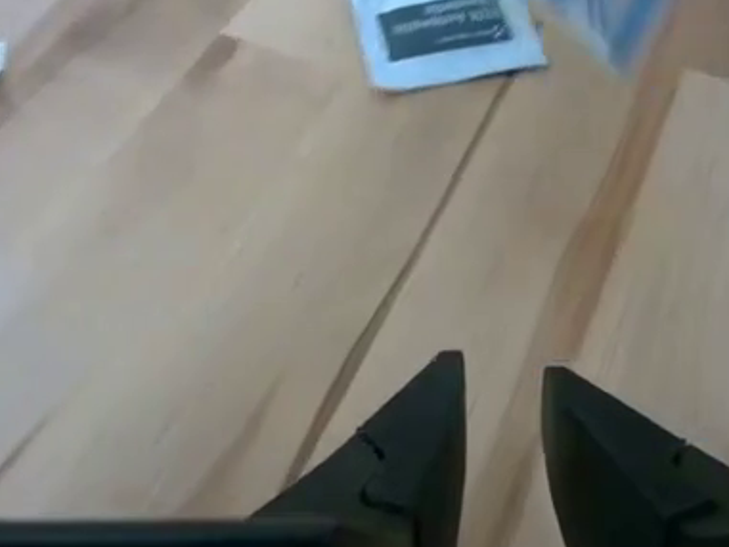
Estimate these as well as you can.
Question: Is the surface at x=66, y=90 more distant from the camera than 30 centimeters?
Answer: Nope.

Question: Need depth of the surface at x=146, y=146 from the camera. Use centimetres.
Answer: Its depth is about 17.3 centimeters.

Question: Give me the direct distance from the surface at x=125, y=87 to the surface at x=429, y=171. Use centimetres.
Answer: About 9.1 centimeters.

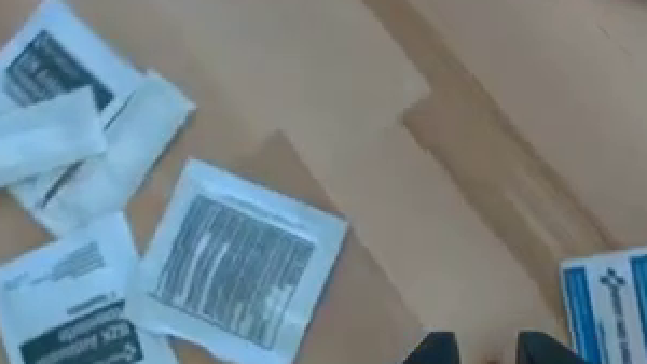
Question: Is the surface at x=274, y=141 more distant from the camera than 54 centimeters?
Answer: Nope.

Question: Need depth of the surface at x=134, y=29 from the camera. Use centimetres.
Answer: Its depth is about 24.2 centimeters.

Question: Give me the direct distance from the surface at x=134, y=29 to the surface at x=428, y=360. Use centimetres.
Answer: About 18.2 centimeters.

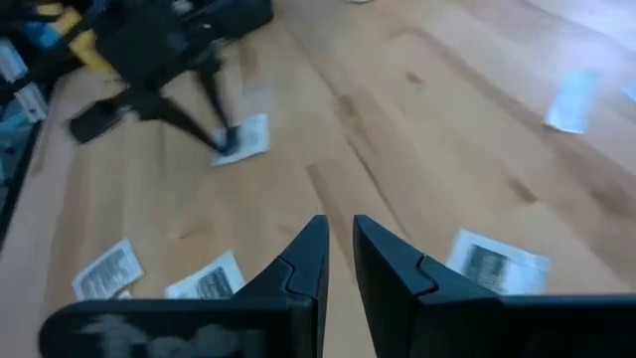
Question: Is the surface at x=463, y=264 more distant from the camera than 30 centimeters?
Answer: Nope.

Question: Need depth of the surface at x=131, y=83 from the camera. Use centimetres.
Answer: Its depth is about 22.0 centimeters.

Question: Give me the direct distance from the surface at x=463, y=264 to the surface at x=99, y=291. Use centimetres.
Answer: About 27.4 centimeters.

